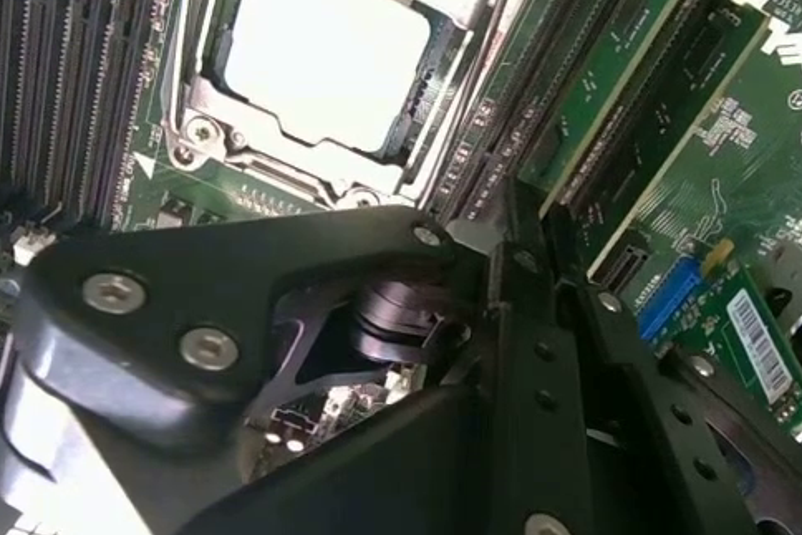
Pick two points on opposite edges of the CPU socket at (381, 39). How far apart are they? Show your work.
Physical size ≈ 7.6 cm
Edge pixels: (185, 7), (496, 59)
Size in pixels = √((496 - 185)² + (59 - 7)²) = 315 px
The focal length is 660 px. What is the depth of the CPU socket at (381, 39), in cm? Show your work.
Depth = focal length · physical size / size in pixels = 660 · 7.6 / 315 = 15.9 cm
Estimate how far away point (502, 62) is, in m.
0.16
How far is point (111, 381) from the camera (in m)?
0.07
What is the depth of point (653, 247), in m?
0.19
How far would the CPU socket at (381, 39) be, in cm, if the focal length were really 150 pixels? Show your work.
Depth = focal length · physical size / size in pixels = 150 · 7.6 / 315 = 3.6 cm
